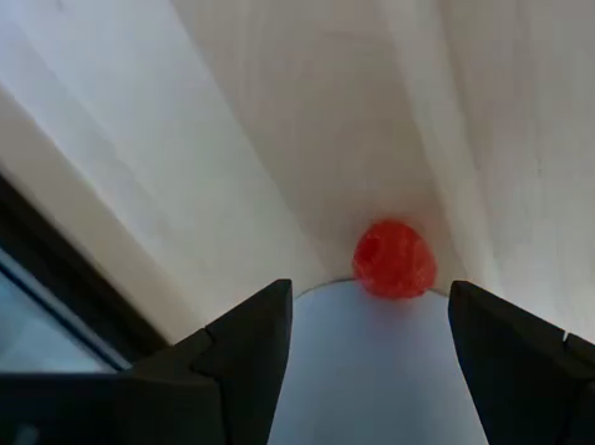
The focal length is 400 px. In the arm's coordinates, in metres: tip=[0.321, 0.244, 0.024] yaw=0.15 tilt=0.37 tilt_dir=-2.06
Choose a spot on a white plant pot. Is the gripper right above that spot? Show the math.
White plant pot: at (364, 361)
Where the gripper would land: (382, 261)
Offset right in the picture ≈ -0.002 m
Offset up in the picture ≈ -0.025 m
Picture right, in the arm's axes = (cos(yaw), sin(yaw)) = (cos(0.15), sin(0.15)) = (0.989, 0.149)
Picture up, in the arm's axes = (-sin(yaw), cos(yaw)) = (-0.149, 0.989)
Move = offset right × picture right + offset up × picture up = -0.002 × (0.989, 0.149) + (-0.025) × (-0.149, 0.989) = (0.002, -0.025) m
New position = tip + move = (0.321, 0.244) + (0.002, -0.025) = (0.323, 0.219) m
Length of the move = √(0.002² + (-0.025)²) = 0.025 m
Lined up (within 0.02 m)? 0.025 ≥ 0.02, so no
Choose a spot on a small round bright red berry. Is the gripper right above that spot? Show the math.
Small round bright red berry: at (395, 260)
Where the gripper would land: (382, 261)
Offset right in the picture ≈ 0.003 m
Offset up in the picture ≈ 0.001 m
Picture right, in the arm's axes = (cos(yaw), sin(yaw)) = (cos(0.15), sin(0.15)) = (0.989, 0.149)
Picture up, in the arm's axes = (-sin(yaw), cos(yaw)) = (-0.149, 0.989)
Move = offset right × picture right + offset up × picture up = 0.003 × (0.989, 0.149) + 0.001 × (-0.149, 0.989) = (0.003, 0.001) m
New position = tip + move = (0.321, 0.244) + (0.003, 0.001) = (0.324, 0.245) m
Length of the move = √(0.003² + 0.001²) = 0.003 m
Lined up (within 0.02 m)? 0.003 < 0.02, so yes
